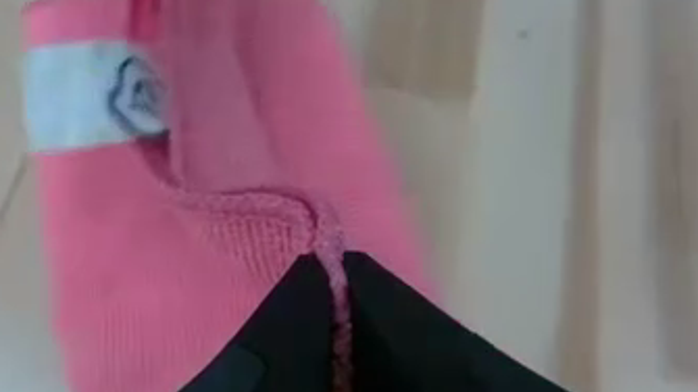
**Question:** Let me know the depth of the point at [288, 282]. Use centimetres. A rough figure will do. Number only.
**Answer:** 9

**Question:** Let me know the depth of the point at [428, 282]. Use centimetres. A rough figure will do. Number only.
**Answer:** 20

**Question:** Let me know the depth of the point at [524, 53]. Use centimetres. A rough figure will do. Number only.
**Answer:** 24

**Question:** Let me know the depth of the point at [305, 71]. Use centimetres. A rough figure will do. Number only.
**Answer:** 21

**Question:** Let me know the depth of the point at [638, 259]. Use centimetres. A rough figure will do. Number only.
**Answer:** 22

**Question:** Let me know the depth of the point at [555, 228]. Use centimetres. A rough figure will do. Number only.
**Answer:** 22

